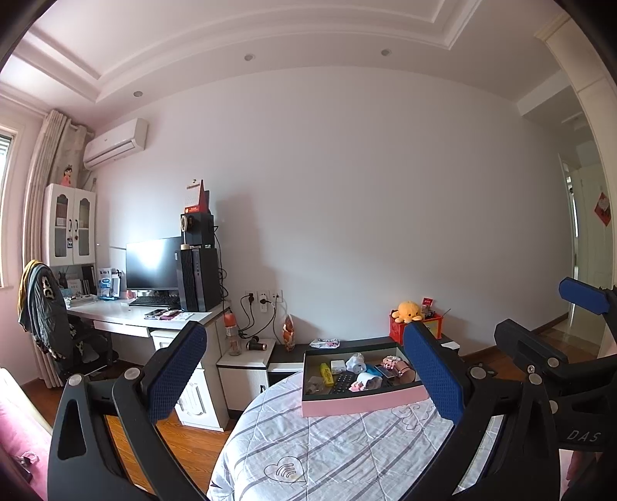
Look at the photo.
- What depth does the camera see point (x=433, y=329) at?
- 1.31 m
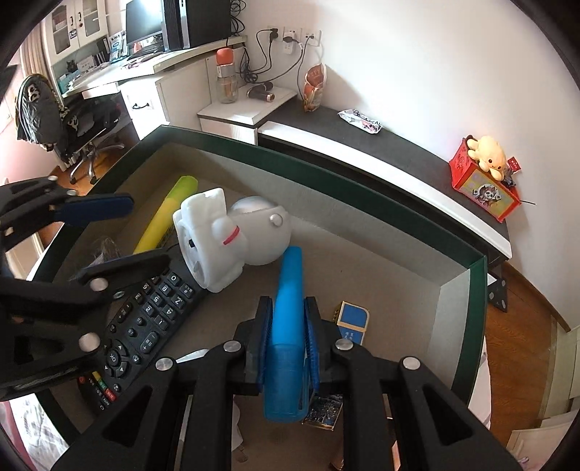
- What depth does the camera see point (x=366, y=237) at?
- 0.15 m
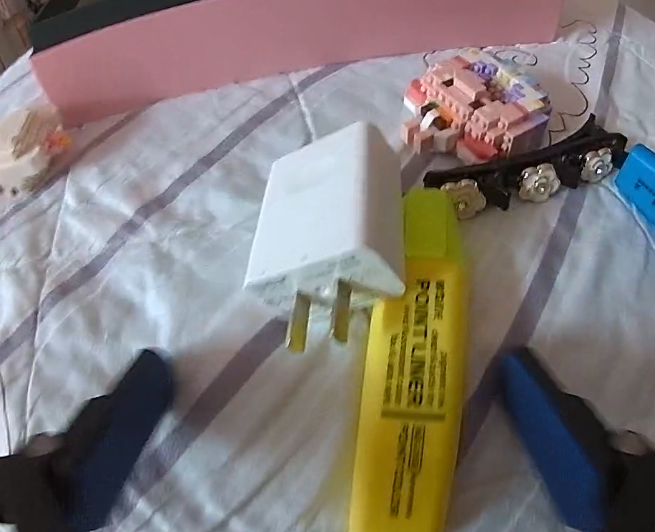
- What depth does the camera see point (x=124, y=204) at?
- 0.15 m
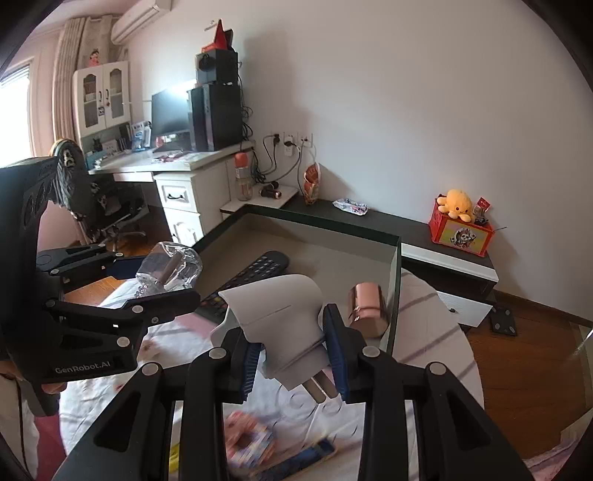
- What depth does the camera see point (x=292, y=302) at?
- 0.10 m
